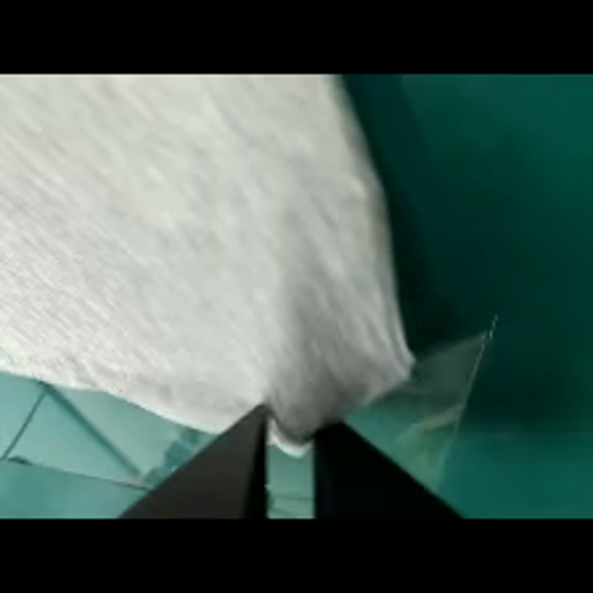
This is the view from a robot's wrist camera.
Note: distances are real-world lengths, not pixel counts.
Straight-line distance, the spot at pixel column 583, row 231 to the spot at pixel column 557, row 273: 0.011 m.
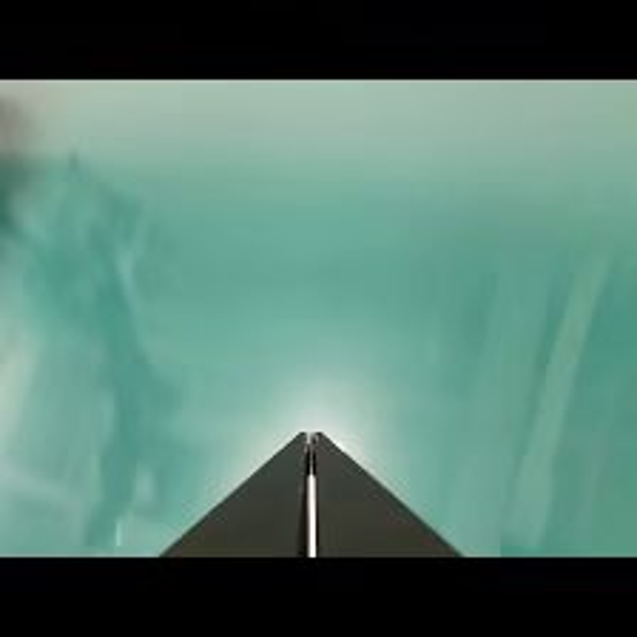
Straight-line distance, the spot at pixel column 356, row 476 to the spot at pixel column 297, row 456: 0.018 m.
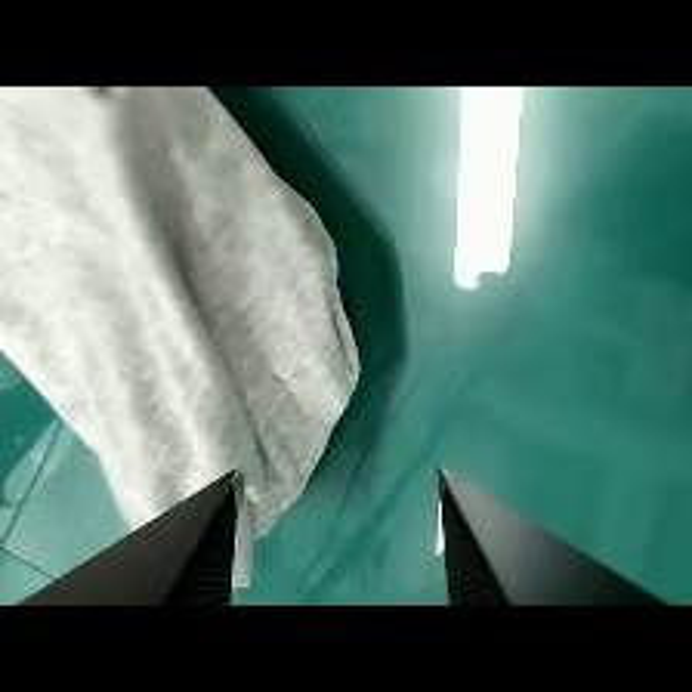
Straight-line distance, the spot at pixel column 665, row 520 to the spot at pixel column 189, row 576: 0.154 m.
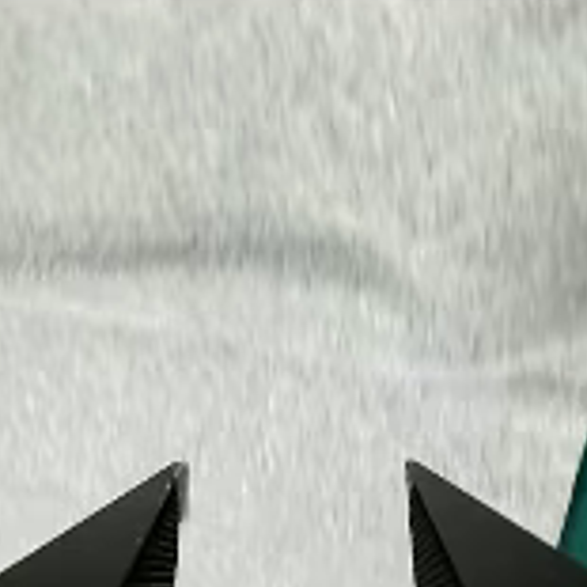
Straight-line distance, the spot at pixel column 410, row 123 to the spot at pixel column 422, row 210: 0.023 m.
